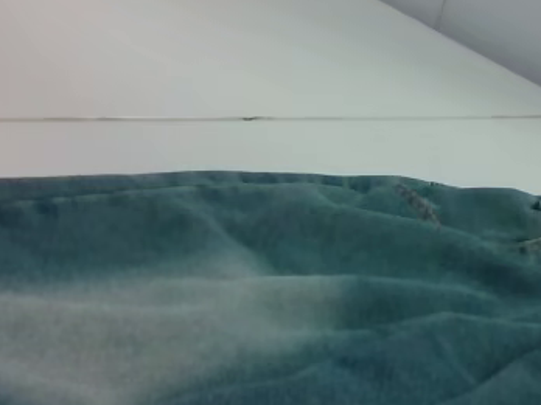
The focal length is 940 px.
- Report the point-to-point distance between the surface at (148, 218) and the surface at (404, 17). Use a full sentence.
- The direct distance between the surface at (148, 218) and the surface at (404, 17) works out to 73.8cm.
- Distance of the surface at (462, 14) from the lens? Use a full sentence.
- The surface at (462, 14) has a depth from the camera of 110.8cm.
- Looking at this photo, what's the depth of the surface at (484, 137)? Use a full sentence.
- By my estimate, the surface at (484, 137) is 73.5cm from the camera.
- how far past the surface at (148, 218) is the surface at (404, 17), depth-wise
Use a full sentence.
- With the surface at (148, 218) set to zero depth, the surface at (404, 17) sits at 67.2cm.
